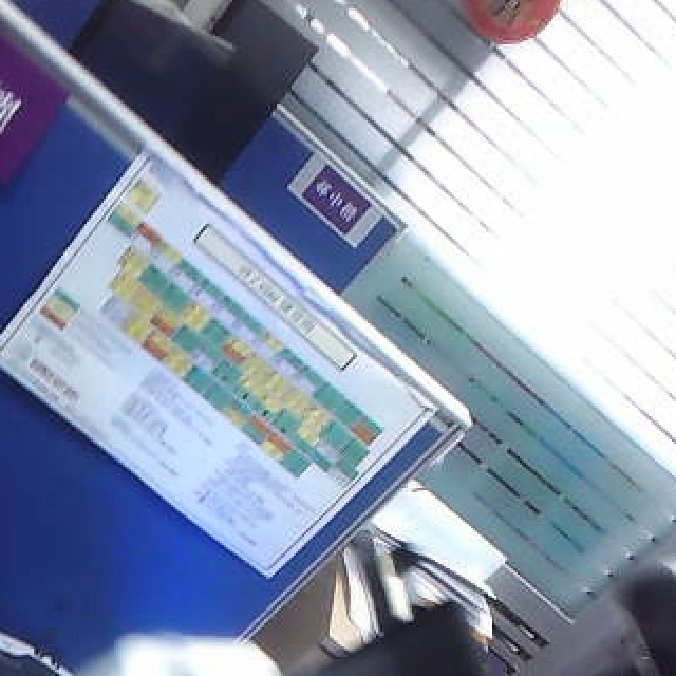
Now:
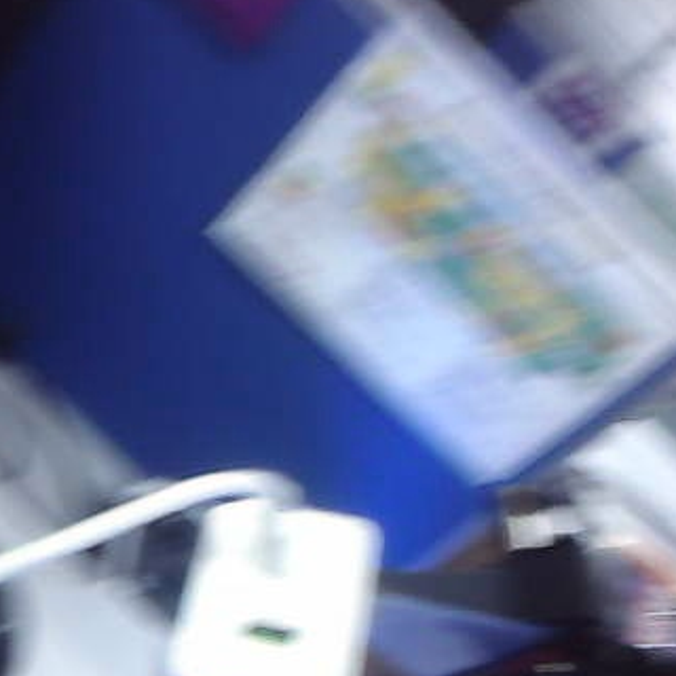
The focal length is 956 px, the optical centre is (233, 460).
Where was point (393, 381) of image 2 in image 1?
[169, 489]
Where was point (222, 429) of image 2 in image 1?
[6, 553]
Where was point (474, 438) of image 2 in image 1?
[251, 536]
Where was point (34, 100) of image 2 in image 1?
out of view
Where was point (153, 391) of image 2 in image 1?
out of view
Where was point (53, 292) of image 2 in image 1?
out of view
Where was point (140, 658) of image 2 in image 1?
out of view
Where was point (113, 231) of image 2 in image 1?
out of view
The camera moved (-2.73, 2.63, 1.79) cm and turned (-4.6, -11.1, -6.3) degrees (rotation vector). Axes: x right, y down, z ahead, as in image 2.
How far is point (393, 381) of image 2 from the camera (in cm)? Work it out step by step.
Match in image 1: (169, 489)
Lens distortion: small
With the camera's turn undone = (169, 489) rotated by (4.6, 11.1, 6.3) degrees = (356, 415)
Parallax in x = 356 − 393 = -37 px
Pixels from centre = 356 − 233 = 123 px
Depth = (focal length × move right − pixels from centre × move ahead) / parallax = (956 × (-2.73) − 123 × 1.79) / (-37) = (-2609.88 − 220.17) / (-37) = -2830.05 / (-37) = 76.5 cm
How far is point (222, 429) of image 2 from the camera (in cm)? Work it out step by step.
Match in image 1: (6, 553)
Lens distortion: small
With the camera's turn undone = (6, 553) rotated by (4.6, 11.1, 6.3) degrees = (191, 460)
Parallax in x = 191 − 222 = -31 px
Pixels from centre = 191 − 233 = -42 px
Depth = (focal length × move right − pixels from centre × move ahead) / parallax = (956 × (-2.73) − (-42) × 1.79) / (-31) = (-2609.88 − (-75.18)) / (-31) = -2534.7 / (-31) = 81.8 cm
